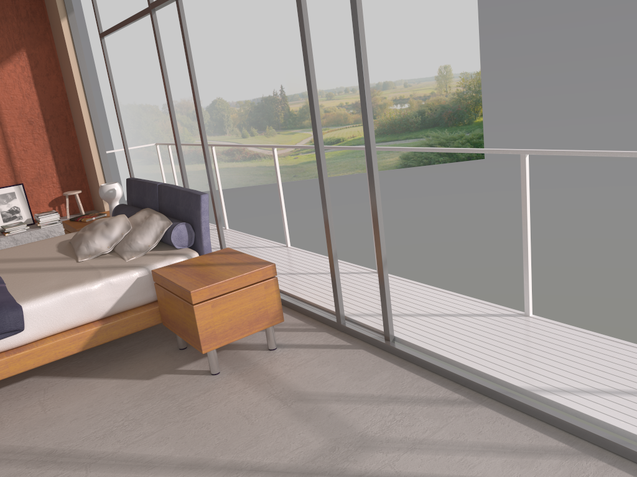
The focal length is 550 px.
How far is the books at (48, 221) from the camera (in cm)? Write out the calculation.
Edge pixels: (38, 223), (60, 219)
Actual size ≈ 28.8 cm
Size in pixels = √((60 − 38)² + (223 − 219)²) = 22 px
Depth = focal length × actual size ÷ size in pixels = 550 × 28.8 ÷ 22 = 720.0 cm
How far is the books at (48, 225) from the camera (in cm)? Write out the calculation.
Edge pixels: (38, 226), (61, 223)
Actual size ≈ 31.2 cm
Size in pixels = √((61 − 38)² + (226 − 223)²) = 23 px
Depth = focal length × actual size ÷ size in pixels = 550 × 31.2 ÷ 23 = 746.1 cm
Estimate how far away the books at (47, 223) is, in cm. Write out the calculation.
Edge pixels: (37, 225), (61, 222)
Actual size ≈ 30.9 cm
Size in pixels = √((61 − 37)² + (225 − 222)²) = 24 px
Depth = focal length × actual size ÷ size in pixels = 550 × 30.9 ÷ 24 = 708.1 cm
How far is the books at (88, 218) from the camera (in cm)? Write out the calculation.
Edge pixels: (69, 220), (106, 213)
Actual size ≈ 37.7 cm
Size in pixels = √((106 − 69)² + (220 − 213)²) = 38 px
Depth = focal length × actual size ÷ size in pixels = 550 × 37.7 ÷ 38 = 545.7 cm
